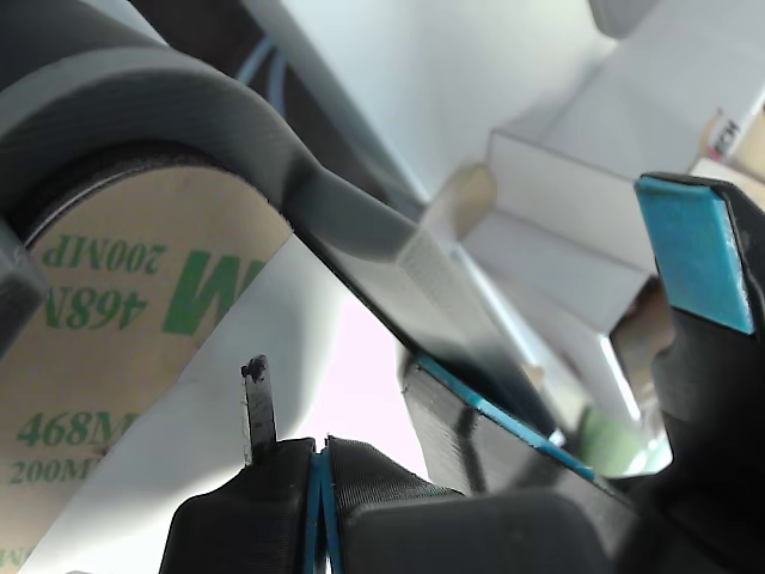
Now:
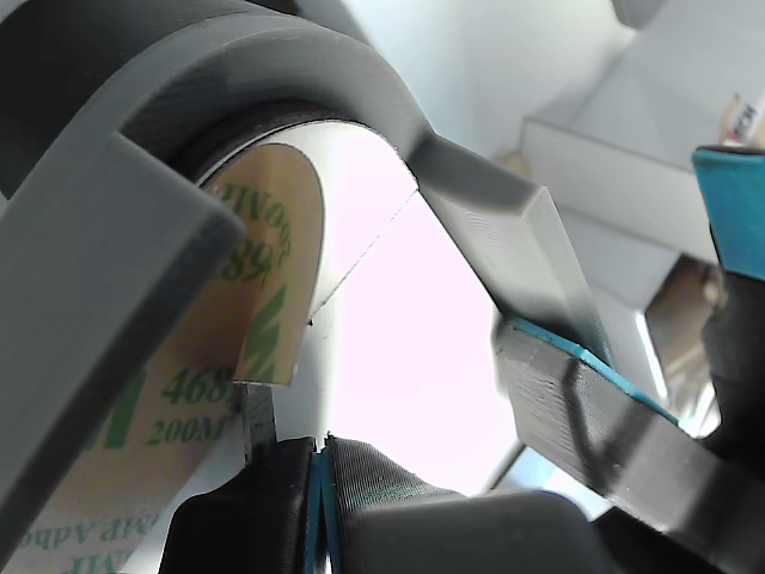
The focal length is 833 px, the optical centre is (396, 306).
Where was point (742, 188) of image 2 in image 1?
[686, 221]
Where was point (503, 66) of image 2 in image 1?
[468, 77]
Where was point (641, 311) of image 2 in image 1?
[605, 334]
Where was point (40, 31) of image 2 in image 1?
out of view
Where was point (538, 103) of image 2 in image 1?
[507, 115]
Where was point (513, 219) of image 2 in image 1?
[389, 265]
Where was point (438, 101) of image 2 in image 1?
[395, 113]
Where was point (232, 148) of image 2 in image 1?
[68, 197]
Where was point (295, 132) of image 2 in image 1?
[139, 177]
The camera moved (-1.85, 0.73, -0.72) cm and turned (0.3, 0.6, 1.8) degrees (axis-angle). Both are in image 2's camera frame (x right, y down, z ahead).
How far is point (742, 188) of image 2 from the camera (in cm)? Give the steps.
Same point in image 1: (686, 221)
Lens distortion: too large to triangulate
Depth ≈ 15.3 cm
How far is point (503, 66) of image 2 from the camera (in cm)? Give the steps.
Same point in image 1: (468, 77)
Lens distortion: too large to triangulate
Depth ≈ 28.2 cm
